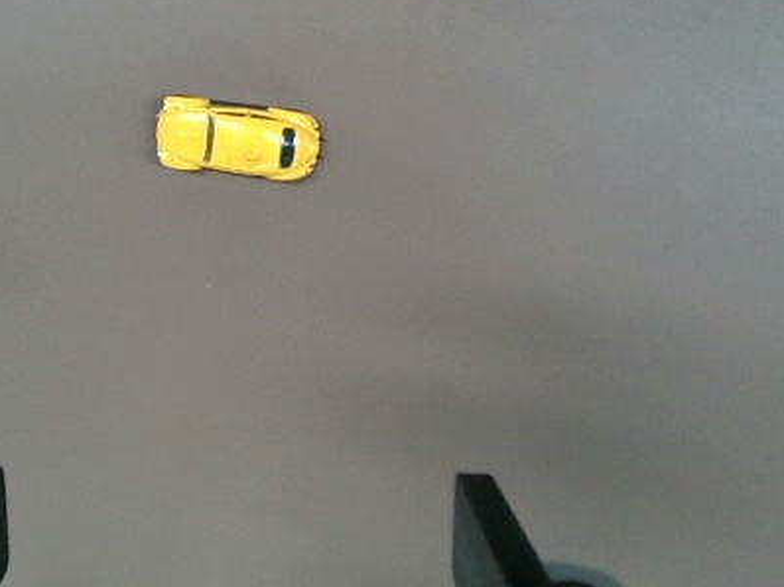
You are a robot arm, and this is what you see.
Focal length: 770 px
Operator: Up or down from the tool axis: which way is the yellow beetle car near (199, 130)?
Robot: Up
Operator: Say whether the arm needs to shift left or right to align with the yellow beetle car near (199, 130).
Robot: Left
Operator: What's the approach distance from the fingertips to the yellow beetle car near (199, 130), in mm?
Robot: 331 millimetres
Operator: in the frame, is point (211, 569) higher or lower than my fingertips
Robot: Lower
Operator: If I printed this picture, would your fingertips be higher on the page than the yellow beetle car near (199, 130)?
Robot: No
